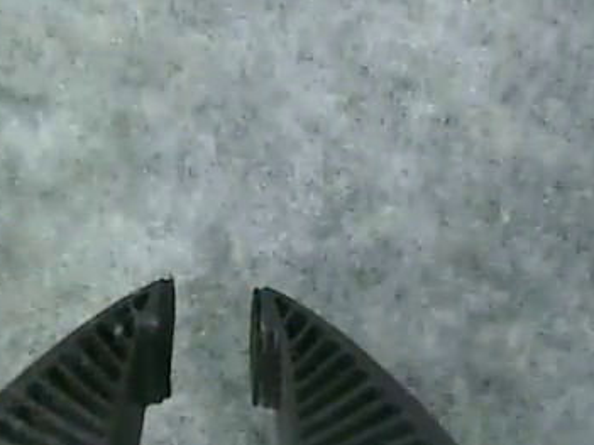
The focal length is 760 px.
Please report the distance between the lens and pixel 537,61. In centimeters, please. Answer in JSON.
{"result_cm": 15.3}
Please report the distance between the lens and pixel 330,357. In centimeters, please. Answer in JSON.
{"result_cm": 11.1}
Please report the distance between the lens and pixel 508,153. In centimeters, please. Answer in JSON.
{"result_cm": 15.0}
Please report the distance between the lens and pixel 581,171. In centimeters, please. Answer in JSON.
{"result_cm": 15.1}
